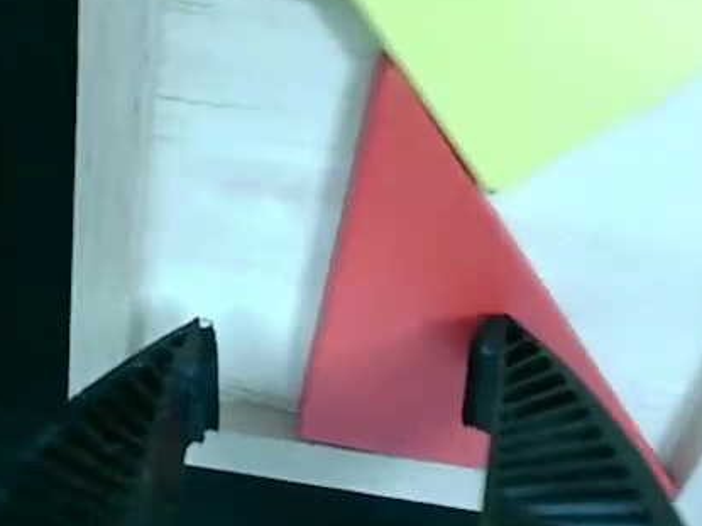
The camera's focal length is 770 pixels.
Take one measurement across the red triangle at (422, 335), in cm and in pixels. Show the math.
True span: about 5.2 cm
Endpoints: (301, 415), (530, 265)
Apparent span = sqrt((530 - 301)^2 + (415 - 265)^2) = 274 px
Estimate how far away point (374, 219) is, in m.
0.126
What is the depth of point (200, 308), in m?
0.144
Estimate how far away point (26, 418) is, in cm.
16.2
